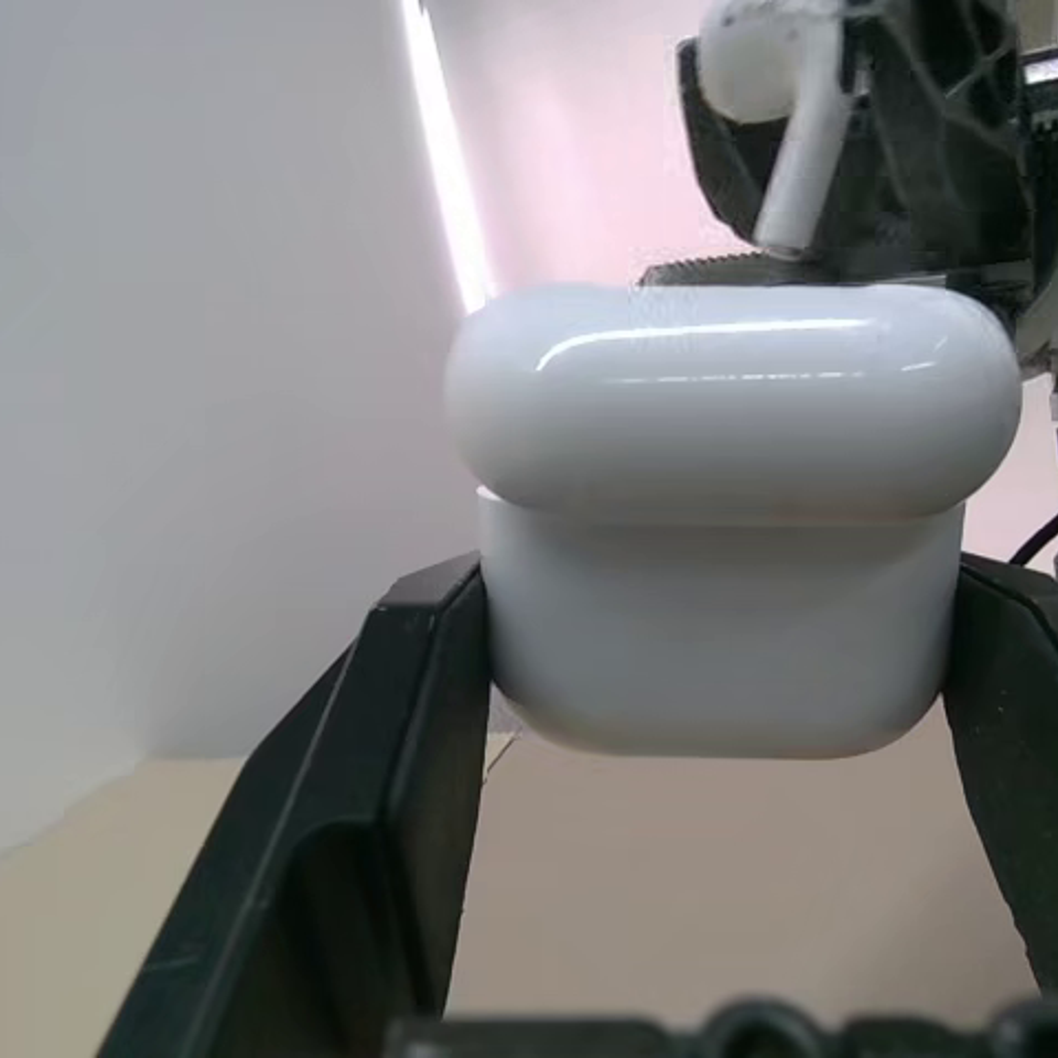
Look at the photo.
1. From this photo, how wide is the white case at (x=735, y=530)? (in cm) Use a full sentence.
Edge to edge, the white case at (x=735, y=530) spans 4.7 centimeters.
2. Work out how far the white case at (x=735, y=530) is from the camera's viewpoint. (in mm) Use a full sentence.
From the viewpoint of this photo, the white case at (x=735, y=530) is 81 millimeters away.
